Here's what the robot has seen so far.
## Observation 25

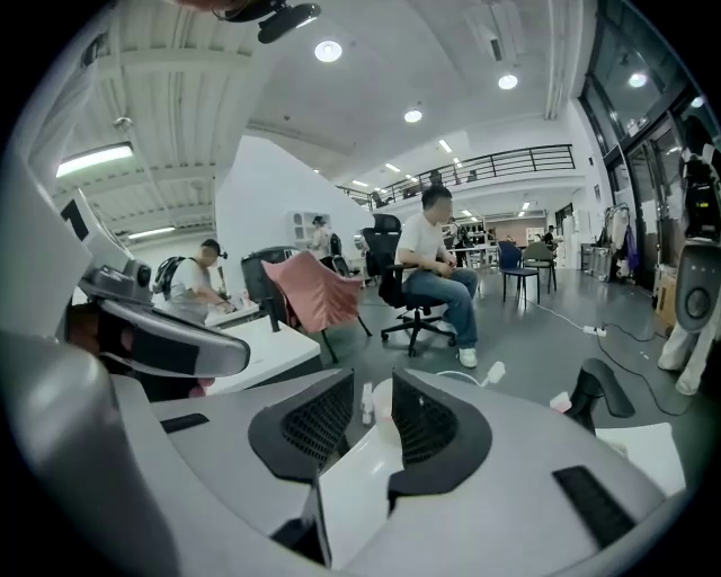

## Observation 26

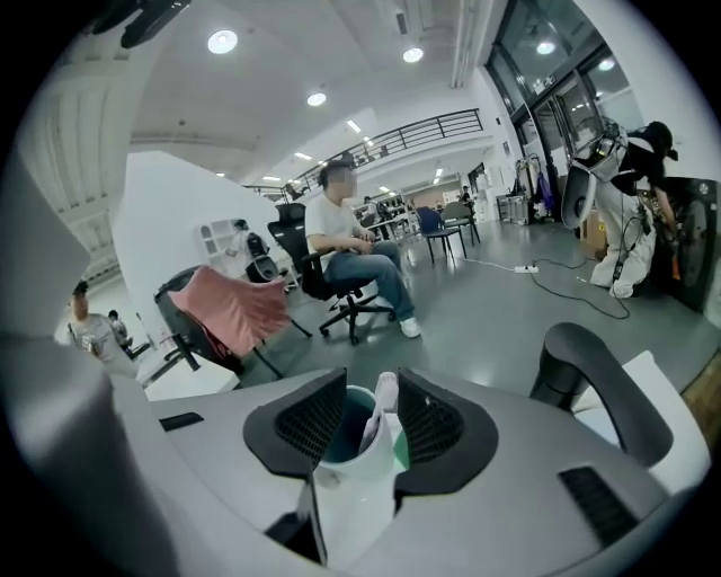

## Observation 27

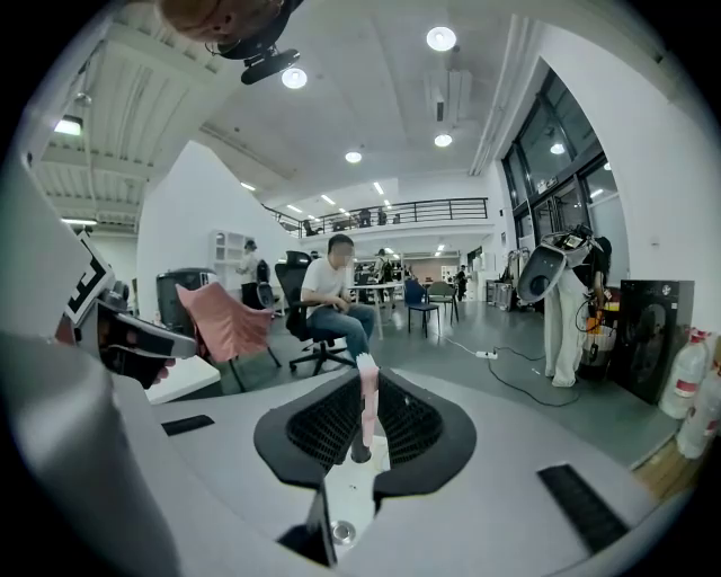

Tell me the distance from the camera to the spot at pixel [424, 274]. Approximately 6.27 m
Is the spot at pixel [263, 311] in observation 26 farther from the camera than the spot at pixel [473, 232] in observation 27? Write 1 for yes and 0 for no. 0
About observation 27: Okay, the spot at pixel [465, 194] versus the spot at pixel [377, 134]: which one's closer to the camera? The spot at pixel [377, 134]
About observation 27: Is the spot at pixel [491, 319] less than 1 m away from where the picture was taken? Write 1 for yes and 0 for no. 0
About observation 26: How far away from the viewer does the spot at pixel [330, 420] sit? Approximately 0.08 m
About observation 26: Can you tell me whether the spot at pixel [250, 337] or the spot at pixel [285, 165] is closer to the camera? The spot at pixel [250, 337]
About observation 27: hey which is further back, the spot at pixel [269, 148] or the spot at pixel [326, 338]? The spot at pixel [269, 148]
